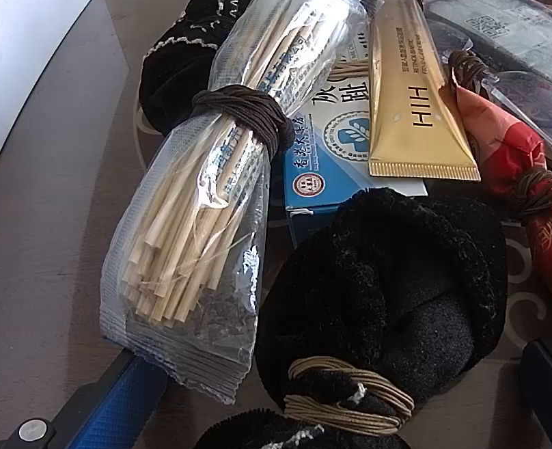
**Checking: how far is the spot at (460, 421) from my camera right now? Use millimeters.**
The camera is separated from the spot at (460, 421) by 99 millimeters.

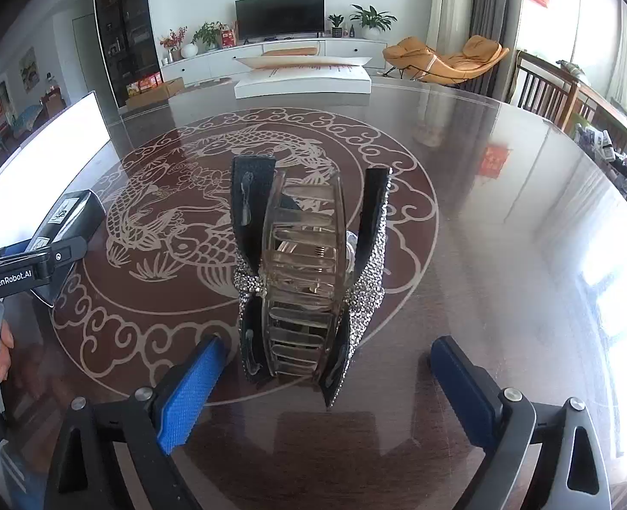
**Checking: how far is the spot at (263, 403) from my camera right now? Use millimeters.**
The camera is separated from the spot at (263, 403) by 101 millimeters.

